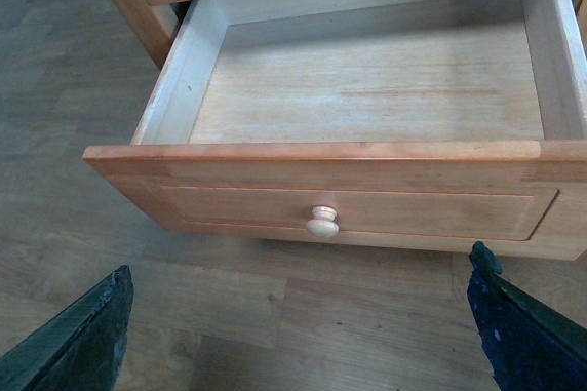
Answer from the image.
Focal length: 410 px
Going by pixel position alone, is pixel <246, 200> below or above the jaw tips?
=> above
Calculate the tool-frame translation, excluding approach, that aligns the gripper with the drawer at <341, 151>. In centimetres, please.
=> 4.3 to the right, then 4.1 down
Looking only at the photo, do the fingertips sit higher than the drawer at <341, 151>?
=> no
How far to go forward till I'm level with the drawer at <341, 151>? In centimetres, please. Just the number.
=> 15.7
